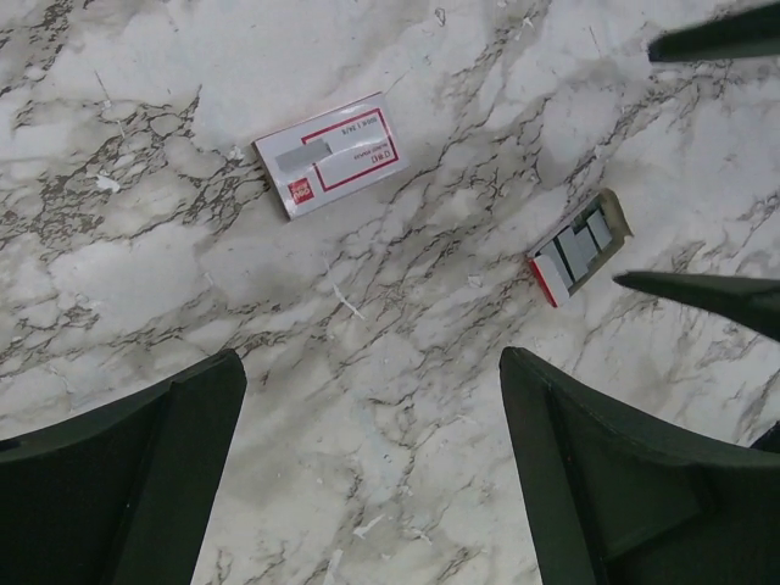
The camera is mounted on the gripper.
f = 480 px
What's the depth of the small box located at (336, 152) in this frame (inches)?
8.9 inches

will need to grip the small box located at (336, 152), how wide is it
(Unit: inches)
1.5 inches

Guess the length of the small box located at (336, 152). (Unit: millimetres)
64 millimetres

